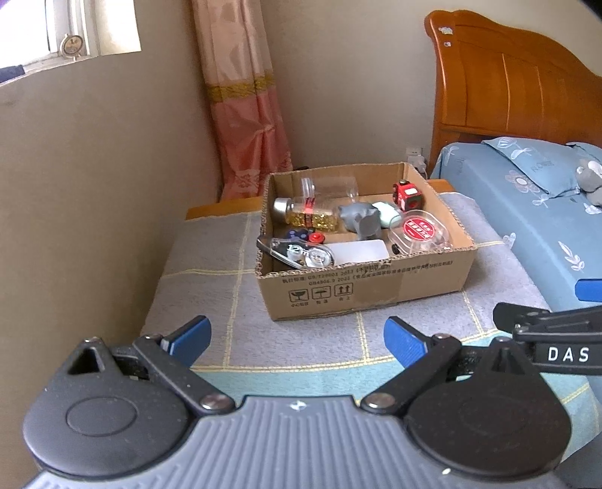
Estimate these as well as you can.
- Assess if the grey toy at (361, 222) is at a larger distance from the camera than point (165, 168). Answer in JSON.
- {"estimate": false}
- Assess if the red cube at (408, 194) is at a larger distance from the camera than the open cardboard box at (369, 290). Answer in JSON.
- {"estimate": true}
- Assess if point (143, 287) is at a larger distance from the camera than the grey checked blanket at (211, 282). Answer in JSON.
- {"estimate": true}
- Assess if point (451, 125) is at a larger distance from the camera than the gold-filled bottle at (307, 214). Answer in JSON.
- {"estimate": true}
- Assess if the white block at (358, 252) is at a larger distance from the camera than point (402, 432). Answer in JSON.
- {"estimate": true}
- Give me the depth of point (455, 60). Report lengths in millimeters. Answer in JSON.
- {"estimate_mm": 798}
